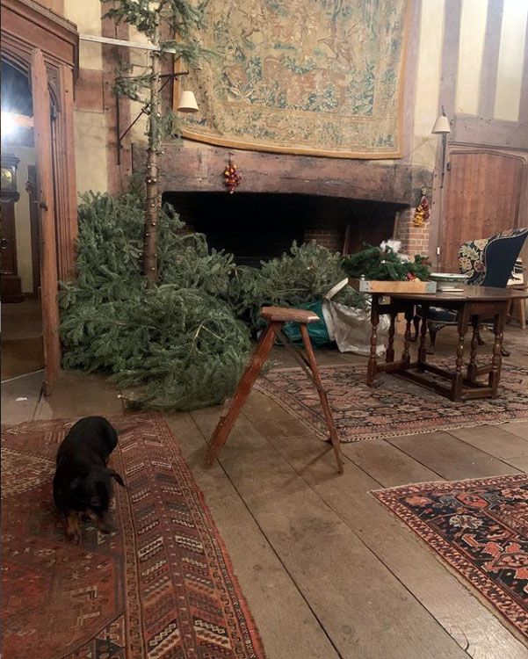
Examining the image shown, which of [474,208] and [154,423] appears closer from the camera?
[154,423]

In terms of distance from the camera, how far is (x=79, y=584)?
1.47m

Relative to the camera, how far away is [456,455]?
2463mm

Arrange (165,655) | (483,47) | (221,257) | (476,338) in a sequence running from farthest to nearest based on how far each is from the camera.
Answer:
1. (483,47)
2. (221,257)
3. (476,338)
4. (165,655)

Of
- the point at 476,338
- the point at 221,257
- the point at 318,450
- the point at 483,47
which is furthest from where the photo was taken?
the point at 483,47

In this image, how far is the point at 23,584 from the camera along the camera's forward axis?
4.77ft

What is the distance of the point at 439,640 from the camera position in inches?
51.7

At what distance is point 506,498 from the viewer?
2.03 metres

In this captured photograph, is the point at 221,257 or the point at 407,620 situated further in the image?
the point at 221,257

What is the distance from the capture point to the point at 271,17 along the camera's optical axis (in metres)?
5.19

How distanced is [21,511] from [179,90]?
4.17 meters

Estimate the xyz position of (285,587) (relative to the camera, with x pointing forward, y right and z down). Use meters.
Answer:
(1.50, 0.06, 0.76)

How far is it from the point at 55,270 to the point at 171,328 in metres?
0.92

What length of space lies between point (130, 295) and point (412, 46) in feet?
14.8

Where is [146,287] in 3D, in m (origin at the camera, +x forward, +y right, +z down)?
(4.05, -0.93, -0.33)

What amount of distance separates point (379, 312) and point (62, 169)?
2521 millimetres

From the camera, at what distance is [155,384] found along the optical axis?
3225 mm

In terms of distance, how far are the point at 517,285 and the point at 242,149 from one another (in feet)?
11.8

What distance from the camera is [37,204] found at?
129 inches

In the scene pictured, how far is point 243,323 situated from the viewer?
4.54 meters

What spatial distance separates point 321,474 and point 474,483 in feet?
2.12

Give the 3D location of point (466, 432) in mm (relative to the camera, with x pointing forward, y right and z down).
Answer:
(2775, 1104, 562)

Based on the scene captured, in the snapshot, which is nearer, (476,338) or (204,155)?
(476,338)
